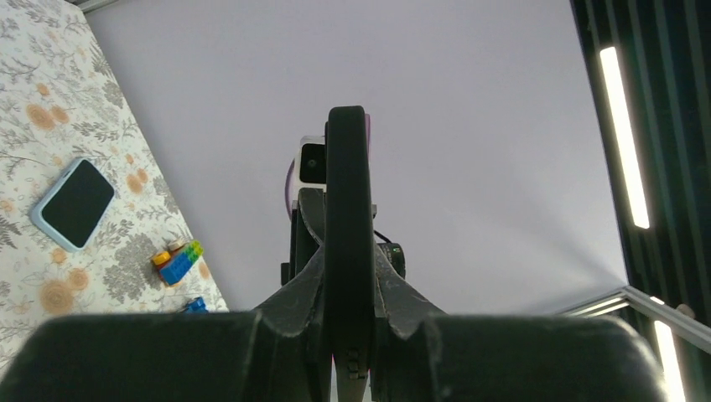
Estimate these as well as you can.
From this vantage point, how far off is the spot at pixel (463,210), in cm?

Roughly 84.0 cm.

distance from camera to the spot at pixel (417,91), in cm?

Roughly 78.0 cm.

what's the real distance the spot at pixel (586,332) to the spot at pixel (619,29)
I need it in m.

Roughly 2.795 m.

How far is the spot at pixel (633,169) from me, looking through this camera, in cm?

Roughly 234.6 cm.

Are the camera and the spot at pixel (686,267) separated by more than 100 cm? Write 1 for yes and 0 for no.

1

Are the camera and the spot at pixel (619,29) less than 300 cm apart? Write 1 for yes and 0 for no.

1

